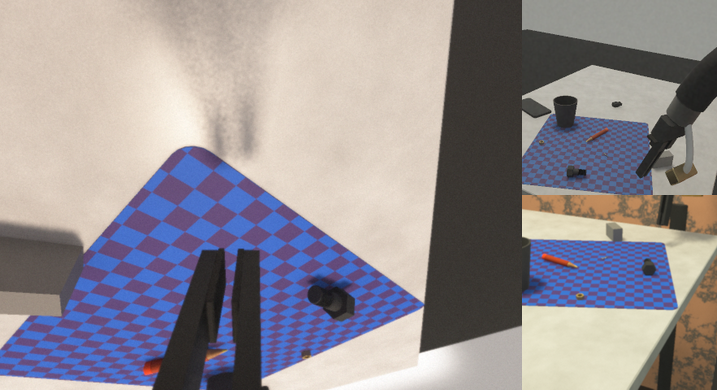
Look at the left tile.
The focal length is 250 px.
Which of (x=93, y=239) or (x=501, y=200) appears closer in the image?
(x=93, y=239)

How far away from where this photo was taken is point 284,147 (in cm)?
13.3

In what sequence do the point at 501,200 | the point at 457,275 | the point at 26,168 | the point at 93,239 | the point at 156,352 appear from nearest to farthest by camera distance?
1. the point at 26,168
2. the point at 93,239
3. the point at 156,352
4. the point at 501,200
5. the point at 457,275

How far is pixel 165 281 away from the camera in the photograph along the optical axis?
0.196 metres

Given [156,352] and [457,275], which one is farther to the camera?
[457,275]

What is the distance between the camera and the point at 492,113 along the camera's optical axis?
1099 mm

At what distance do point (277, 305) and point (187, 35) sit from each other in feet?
0.774

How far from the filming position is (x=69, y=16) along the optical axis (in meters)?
0.086

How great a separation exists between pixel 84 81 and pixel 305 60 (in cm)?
9.1

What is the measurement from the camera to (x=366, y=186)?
160mm

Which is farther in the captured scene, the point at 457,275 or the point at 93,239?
the point at 457,275

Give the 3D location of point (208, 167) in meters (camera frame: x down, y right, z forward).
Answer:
(-0.015, -0.028, 0.133)

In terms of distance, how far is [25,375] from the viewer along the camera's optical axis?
27.5 centimetres

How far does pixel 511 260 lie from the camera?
2078 millimetres

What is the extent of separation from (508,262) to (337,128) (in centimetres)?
287.2

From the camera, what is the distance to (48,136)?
4.39 inches

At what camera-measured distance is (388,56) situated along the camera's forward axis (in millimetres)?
110

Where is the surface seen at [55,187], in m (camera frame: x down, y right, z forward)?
(-0.004, -0.106, 0.129)

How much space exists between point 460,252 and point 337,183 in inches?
89.59

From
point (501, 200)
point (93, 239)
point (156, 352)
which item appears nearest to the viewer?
point (93, 239)

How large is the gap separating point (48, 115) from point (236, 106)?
0.264 feet

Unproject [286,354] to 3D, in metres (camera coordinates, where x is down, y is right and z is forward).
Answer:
(0.225, 0.035, 0.353)

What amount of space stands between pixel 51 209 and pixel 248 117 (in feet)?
0.391
